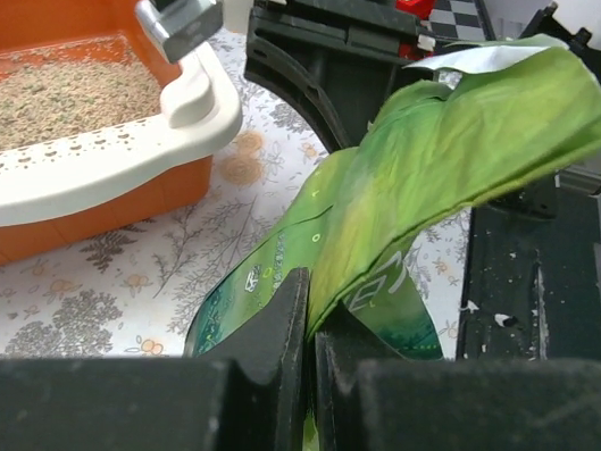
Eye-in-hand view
Q1. How far does the spot at (542,133) lie from the point of view of this shot in centimeters?
A1. 7.0

Q2. How far is the spot at (245,178) from where the picture was taken in centimeters?
A2. 45.0

Q3. Is the gap between the camera and the spot at (222,180) smaller than 20 cm? Answer yes or no.
A3. no

